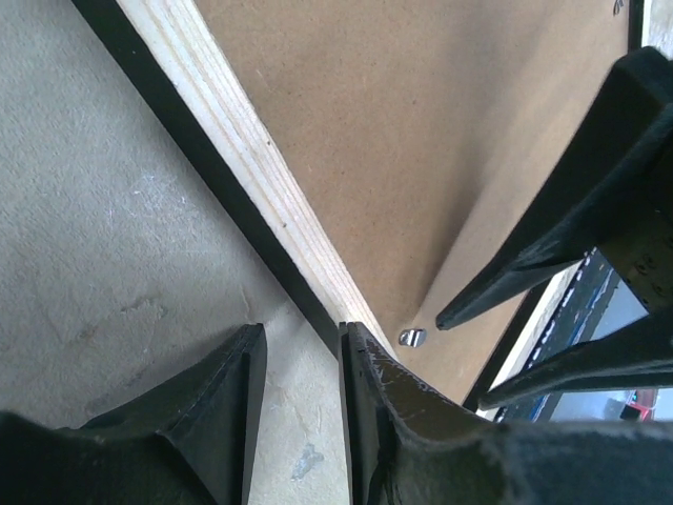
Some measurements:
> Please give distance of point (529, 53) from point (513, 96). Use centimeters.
2.4 cm
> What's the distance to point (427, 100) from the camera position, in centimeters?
17.7 cm
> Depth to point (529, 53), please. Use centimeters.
22.9 cm
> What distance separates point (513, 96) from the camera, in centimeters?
22.7 cm
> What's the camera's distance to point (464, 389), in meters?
0.274 m
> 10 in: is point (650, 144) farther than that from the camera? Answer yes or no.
no
